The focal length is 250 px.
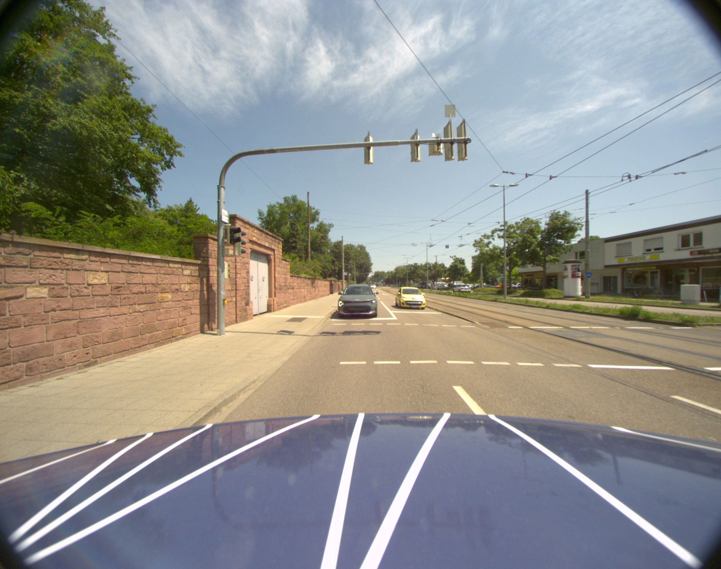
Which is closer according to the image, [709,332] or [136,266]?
[136,266]

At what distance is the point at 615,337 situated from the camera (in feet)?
26.0

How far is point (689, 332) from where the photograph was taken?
854cm

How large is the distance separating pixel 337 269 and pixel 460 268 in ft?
100

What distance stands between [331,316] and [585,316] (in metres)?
12.7

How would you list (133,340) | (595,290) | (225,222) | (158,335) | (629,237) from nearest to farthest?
1. (133,340)
2. (158,335)
3. (225,222)
4. (629,237)
5. (595,290)

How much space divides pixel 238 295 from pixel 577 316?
1598cm

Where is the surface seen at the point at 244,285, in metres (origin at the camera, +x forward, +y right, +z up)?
(9.70, -4.49, 0.07)

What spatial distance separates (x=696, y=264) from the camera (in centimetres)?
2351

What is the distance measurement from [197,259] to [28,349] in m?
4.27

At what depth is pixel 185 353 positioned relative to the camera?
5905mm

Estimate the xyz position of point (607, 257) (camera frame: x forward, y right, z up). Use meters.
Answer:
(30.25, 29.32, 3.55)

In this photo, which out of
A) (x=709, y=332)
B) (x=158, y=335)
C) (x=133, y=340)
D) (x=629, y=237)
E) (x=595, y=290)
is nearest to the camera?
(x=133, y=340)

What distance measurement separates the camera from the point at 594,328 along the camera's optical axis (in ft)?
31.4

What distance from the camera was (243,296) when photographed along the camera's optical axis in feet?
31.5

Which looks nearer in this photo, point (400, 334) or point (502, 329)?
point (400, 334)

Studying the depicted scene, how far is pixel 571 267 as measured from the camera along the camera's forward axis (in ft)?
88.8

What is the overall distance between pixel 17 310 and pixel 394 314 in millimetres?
12251

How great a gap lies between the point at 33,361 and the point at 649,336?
1471cm

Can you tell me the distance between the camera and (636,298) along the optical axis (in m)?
24.0

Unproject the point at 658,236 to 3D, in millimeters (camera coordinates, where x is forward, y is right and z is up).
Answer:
(24912, 29147, 4993)

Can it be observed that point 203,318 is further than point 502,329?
No

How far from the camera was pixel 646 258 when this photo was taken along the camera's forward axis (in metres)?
25.9
